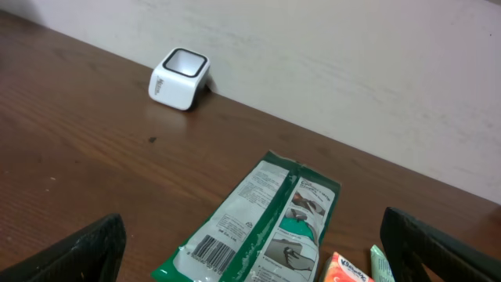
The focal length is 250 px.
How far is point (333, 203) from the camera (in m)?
0.388
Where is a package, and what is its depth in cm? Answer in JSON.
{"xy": [254, 244], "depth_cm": 27.7}
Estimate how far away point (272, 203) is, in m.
0.345
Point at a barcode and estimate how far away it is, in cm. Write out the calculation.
Position in the image: (213, 253)
Edge pixels: (199, 244), (228, 264)
Size in pixels = √((228 − 199)² + (264 − 244)²) = 35 px
Real size ≈ 3.6 cm
Distance from the camera = focal length × real size ÷ size in pixels = 250 × 3.6 ÷ 35 = 25.7 cm
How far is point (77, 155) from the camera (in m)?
0.323
